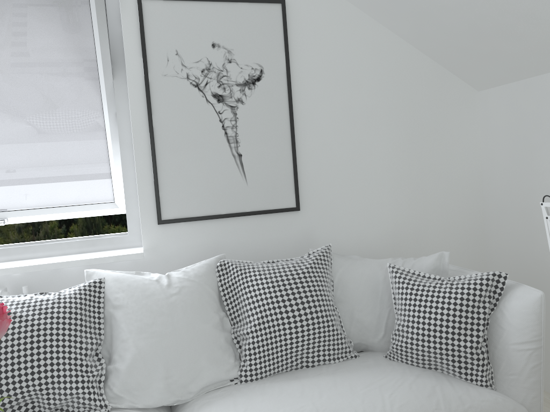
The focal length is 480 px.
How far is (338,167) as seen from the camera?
99.8 inches

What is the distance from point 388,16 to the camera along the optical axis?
2466 millimetres

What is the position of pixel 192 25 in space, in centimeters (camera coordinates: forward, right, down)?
(228, -40, -87)

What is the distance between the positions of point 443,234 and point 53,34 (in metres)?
2.26

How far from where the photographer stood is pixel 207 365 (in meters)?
1.77

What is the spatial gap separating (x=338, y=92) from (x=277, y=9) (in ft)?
1.69

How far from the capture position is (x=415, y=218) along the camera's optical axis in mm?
2682

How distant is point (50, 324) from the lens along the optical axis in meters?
1.72

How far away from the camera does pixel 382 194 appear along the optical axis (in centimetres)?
262

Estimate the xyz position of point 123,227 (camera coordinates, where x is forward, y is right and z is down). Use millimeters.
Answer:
(6422, -2046, 293)

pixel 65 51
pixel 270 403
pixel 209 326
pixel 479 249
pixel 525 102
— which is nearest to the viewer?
pixel 270 403

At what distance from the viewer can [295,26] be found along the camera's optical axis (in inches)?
95.8

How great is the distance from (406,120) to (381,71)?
0.31m

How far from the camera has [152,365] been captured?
1724 millimetres

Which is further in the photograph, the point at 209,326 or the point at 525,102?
the point at 525,102

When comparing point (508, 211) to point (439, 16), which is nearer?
point (439, 16)

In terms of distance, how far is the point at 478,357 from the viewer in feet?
5.60

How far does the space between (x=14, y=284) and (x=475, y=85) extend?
2.59 meters

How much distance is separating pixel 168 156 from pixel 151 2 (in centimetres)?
72

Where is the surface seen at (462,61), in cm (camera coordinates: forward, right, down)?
(255, 100, -77)

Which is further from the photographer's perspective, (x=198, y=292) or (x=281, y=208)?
(x=281, y=208)

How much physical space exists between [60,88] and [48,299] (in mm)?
1069

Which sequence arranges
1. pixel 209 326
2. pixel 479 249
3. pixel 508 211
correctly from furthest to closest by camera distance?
pixel 479 249 → pixel 508 211 → pixel 209 326
